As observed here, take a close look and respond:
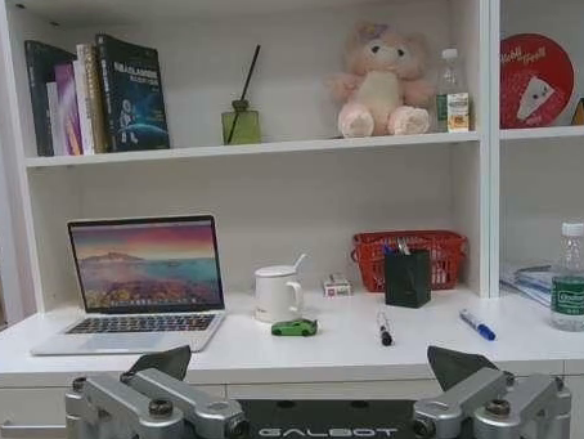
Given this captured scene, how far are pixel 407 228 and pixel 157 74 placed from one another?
73.9 cm

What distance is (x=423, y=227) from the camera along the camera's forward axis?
1.289 meters

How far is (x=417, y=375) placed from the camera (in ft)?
2.412

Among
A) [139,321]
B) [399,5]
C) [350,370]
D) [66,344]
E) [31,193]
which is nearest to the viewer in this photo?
[350,370]

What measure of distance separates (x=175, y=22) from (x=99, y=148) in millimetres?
386

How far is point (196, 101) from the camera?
1285 mm

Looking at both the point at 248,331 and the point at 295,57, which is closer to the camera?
the point at 248,331

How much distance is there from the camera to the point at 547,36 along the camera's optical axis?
1147 mm

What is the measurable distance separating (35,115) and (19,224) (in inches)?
13.71

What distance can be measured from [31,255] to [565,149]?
4.151 ft

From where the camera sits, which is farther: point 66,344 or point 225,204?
point 225,204

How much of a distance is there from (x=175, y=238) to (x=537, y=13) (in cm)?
98.9

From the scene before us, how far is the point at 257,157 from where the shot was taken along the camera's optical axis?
4.234ft

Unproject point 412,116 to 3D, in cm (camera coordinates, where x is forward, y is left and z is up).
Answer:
(105.2, -24.8, 21.2)

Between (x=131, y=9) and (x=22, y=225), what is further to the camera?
(x=22, y=225)

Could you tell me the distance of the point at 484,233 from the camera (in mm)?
1042

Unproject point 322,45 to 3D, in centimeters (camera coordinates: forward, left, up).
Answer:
(125.2, -7.4, 42.5)

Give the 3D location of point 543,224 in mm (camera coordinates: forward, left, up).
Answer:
(1264, -631, -14)

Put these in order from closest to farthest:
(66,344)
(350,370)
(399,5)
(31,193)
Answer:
1. (350,370)
2. (66,344)
3. (31,193)
4. (399,5)

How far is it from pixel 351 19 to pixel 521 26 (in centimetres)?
40.3

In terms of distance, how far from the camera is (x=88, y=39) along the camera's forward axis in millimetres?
1268

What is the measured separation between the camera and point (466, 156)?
1.131 meters

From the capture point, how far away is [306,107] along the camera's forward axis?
4.175ft
